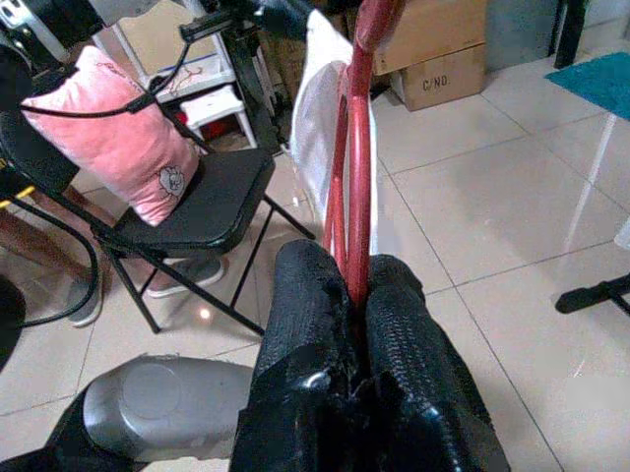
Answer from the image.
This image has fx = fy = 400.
Query: Quick one: depth of the pink pillow @ (138,147)? Tell me briefly.
Result: Its depth is about 89.6 centimetres.
Query: Camera-wise, the spot at pixel (42,151) or the spot at pixel (566,263), which is closer? Tell me briefly.
Result: It looks like the spot at pixel (42,151) is nearer.
Query: Now determine: the spot at pixel (158,337) or the spot at pixel (193,378), which is farther from the camera? Tell me briefly.
Result: That's the spot at pixel (158,337).
Query: Tell me which of the spot at pixel (521,346) and the spot at pixel (449,345) is more distant from the lens. Tell me briefly.
Result: My answer is the spot at pixel (521,346).
Query: Estimate depth: the spot at pixel (115,169). Tell me briefly.
Result: The spot at pixel (115,169) sits about 87.0 centimetres away.
